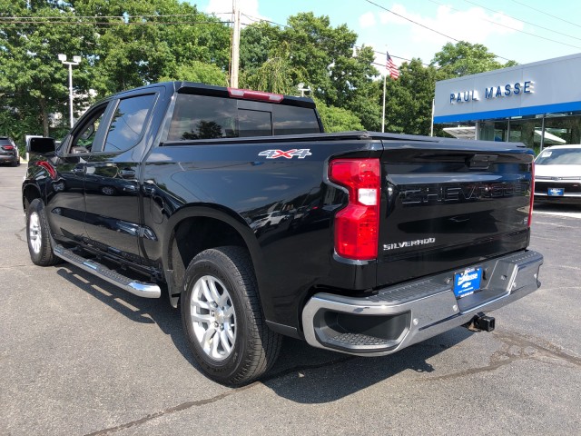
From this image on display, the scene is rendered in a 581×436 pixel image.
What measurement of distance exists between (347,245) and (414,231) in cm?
46

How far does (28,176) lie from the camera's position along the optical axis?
5891 millimetres

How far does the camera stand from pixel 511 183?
10.7ft

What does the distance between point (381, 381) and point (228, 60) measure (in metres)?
45.1

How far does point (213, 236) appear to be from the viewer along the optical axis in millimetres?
3396

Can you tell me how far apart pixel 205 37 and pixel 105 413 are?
148 ft

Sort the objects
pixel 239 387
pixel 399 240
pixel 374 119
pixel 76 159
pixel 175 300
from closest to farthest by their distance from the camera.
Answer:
pixel 399 240 → pixel 239 387 → pixel 175 300 → pixel 76 159 → pixel 374 119

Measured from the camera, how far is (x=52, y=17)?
3319 centimetres

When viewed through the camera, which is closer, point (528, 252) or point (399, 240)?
point (399, 240)

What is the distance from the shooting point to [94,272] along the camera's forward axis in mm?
4203

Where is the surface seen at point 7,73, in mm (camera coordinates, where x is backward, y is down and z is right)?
(-31953, -9730, -19002)

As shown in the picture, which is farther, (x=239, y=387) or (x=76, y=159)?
(x=76, y=159)

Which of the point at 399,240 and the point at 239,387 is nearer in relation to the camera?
the point at 399,240

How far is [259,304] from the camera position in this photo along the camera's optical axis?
2811 millimetres

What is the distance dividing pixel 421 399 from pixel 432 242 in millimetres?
996

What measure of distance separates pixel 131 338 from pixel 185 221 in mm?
1183

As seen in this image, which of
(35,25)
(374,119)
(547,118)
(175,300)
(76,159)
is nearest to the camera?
(175,300)

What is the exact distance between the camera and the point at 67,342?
3686mm

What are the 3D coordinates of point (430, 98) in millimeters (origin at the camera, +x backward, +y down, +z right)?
(-51500, -12929, 15191)

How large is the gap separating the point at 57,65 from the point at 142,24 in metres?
7.10

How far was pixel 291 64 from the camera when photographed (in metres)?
46.6

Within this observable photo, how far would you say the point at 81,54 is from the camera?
35.5 meters

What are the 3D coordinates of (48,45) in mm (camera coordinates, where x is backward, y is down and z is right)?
(-33594, -12154, -17092)
